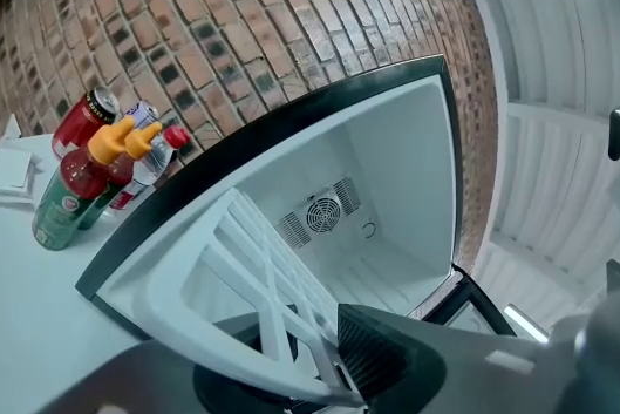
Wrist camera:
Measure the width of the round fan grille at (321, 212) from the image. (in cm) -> 8.0cm.
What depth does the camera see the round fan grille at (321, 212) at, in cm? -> 38.6cm.
